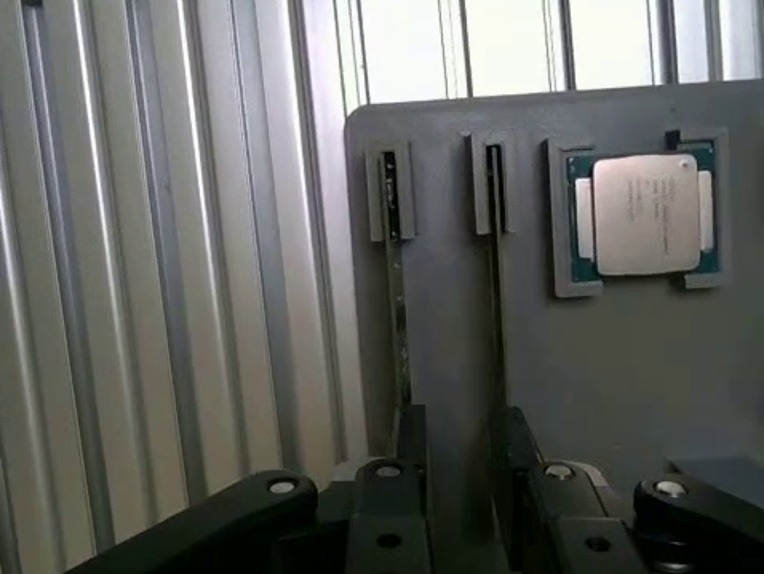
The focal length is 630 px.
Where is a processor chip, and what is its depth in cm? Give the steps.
Position in the image: (644, 194)
Opposite edges: (645, 155), (649, 273)
Apparent span = √((649 - 645)² + (273 - 155)²) = 118 px
Actual span ≈ 4.2 cm
Depth = focal length × actual span / apparent span = 630 × 4.2 / 118 = 22.4 cm
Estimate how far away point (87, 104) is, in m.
0.24
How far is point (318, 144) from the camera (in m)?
0.24
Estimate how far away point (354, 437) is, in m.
0.25
